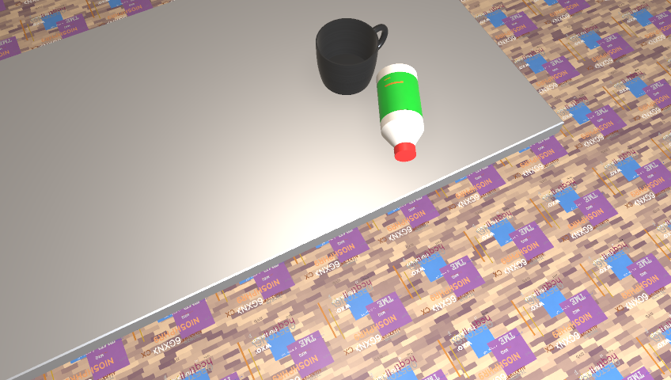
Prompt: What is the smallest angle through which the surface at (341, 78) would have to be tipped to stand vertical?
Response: 3°

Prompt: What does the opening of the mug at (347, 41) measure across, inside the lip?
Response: 9 centimeters

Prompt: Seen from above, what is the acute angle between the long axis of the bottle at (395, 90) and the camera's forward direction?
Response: 3°

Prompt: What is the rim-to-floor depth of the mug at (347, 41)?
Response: 7 centimeters

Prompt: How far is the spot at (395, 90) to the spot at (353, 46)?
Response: 14 centimeters

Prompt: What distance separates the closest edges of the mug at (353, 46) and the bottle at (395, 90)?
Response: 1 centimeter

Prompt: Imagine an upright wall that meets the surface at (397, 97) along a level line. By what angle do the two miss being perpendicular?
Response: 13°

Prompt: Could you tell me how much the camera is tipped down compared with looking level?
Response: 61°

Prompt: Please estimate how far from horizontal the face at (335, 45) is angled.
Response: 83°

